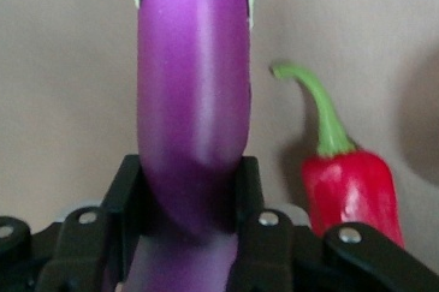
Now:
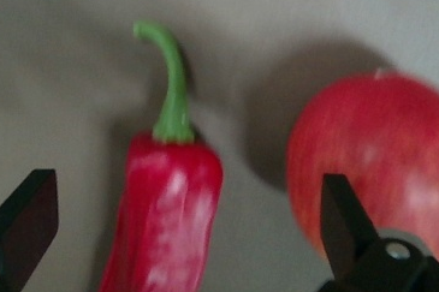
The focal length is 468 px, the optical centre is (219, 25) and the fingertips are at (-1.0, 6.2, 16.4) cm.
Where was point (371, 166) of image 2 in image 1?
out of view
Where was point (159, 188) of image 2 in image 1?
[341, 192]
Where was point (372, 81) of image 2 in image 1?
out of view
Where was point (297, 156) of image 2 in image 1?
out of view
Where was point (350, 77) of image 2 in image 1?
out of view
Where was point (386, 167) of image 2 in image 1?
out of view
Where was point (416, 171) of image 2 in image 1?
out of view
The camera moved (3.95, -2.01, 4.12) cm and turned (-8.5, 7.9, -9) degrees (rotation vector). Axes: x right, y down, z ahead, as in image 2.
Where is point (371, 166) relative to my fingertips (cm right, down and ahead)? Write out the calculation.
Same point in image 1: out of view, so can't triangulate
Depth: about 15.5 cm
Right of the camera = (x - centre x) * depth / focal length = (371 - 219) * 15.5 / 468 = 5.0 cm
Down from the camera = (y - centre y) * depth / focal length = (166 - 25) * 15.5 / 468 = 4.7 cm
From the fingertips = (right, down, depth) - fingertips = (5.0, 4.7, 15.5) - (-1.0, 6.2, 16.4) = (6.0, -1.5, -0.9) cm
Would closing now pinch that exact spot? no
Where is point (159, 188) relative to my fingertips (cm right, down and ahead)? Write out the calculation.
Same point in image 1: (341, 192)
Lens distortion: small
With the camera's turn undone = (341, 192) rotated by (8.5, -7.9, 9) degrees = (250, 125)
Disparity in x = 250 - 159 = 91 px
Pixels from centre = 250 - 219 = 31 px
Depth = (focal length * move right - pixels from centre * move ahead) / disparity = (468 * 3.95 - 31 * 4.12) / 91 = (1848.6 - 127.72) / 91 = 1720.88 / 91 = 18.9 cm
Right of the camera = (x - centre x) * depth / focal length = (159 - 219) * 18.9 / 468 = -2.4 cm
Down from the camera = (y - centre y) * depth / focal length = (188 - 25) * 18.9 / 468 = 6.6 cm
From the fingertips = (right, down, depth) - fingertips = (-2.4, 6.6, 18.9) - (-1.0, 6.2, 16.4) = (-1.4, 0.4, 2.5) cm
Would closing now pinch that exact spot? no
